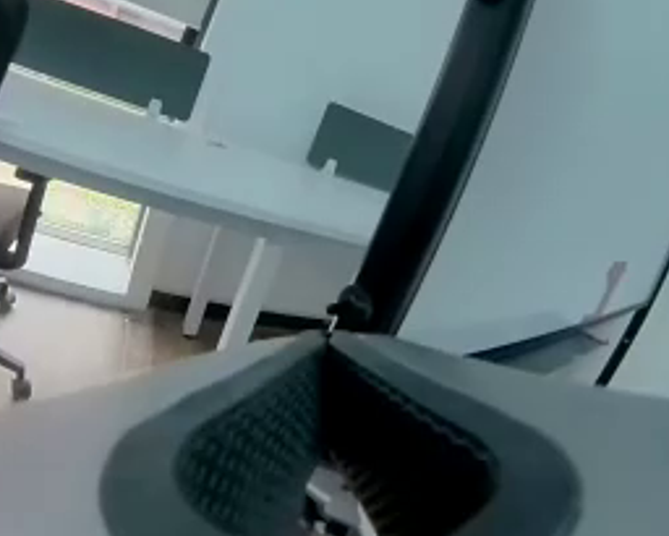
Please verify whether the lens is less than 0.8 meters from the point at (x=215, y=116). (Y/N)
N
Please verify whether the lens is less than 0.8 meters from the point at (x=228, y=100). (Y/N)
N
Please verify whether the lens is less than 0.8 meters from the point at (x=301, y=84). (Y/N)
N
Please verify whether the lens is less than 2 meters from the point at (x=246, y=281). (Y/N)
Y
